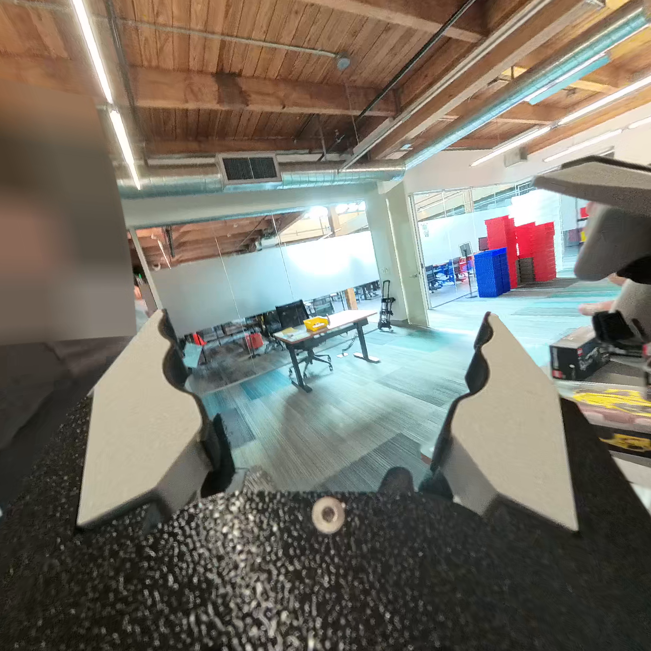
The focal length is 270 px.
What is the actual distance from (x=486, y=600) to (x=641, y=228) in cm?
19.9

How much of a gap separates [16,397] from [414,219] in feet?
16.721

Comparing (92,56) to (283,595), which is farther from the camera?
(92,56)

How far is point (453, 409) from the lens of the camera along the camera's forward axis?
0.075 meters

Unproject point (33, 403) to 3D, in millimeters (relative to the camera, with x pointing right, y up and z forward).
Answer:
(-371, -99, 347)

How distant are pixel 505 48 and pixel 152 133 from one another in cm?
403.3

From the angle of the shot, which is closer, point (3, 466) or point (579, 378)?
point (3, 466)

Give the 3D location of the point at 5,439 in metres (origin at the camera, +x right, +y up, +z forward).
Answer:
(-0.370, -0.133, 0.316)

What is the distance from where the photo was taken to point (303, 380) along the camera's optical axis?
3.423 meters

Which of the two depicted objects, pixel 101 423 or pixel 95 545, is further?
pixel 101 423

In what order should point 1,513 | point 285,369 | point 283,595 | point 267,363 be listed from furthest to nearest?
point 267,363, point 285,369, point 1,513, point 283,595

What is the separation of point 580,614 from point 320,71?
13.814 ft

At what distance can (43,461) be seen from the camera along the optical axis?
6.2 cm

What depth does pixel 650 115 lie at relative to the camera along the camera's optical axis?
15.009 ft

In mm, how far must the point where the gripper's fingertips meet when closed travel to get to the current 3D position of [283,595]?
125

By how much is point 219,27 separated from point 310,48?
90.2 centimetres

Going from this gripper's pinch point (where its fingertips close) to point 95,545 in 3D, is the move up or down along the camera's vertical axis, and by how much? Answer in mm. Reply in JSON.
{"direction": "down", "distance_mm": 55}

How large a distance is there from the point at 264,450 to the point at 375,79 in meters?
4.475

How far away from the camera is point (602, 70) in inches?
170.63

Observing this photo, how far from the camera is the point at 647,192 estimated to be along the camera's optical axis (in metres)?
0.129

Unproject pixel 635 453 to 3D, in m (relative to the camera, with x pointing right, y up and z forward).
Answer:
(0.789, -0.326, 0.695)

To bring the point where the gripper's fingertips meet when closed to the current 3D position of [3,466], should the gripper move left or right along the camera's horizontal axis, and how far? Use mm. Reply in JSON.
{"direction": "left", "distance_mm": 369}

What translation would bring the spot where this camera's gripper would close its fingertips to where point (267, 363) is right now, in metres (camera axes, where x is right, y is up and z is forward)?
(-1.045, -0.701, 4.757)

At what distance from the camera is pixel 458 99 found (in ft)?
10.618

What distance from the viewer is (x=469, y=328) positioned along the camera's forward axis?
164.05 inches

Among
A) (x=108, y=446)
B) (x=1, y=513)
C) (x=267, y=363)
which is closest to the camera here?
(x=108, y=446)

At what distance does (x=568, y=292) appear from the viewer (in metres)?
4.834
